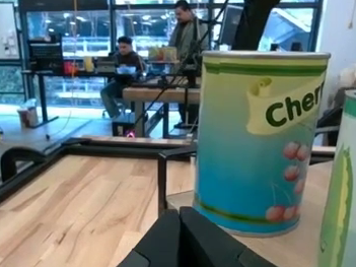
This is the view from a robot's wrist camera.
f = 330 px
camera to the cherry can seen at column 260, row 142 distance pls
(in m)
0.170 m
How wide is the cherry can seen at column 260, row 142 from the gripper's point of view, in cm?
6.1 cm
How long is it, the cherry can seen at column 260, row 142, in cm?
9.6 cm
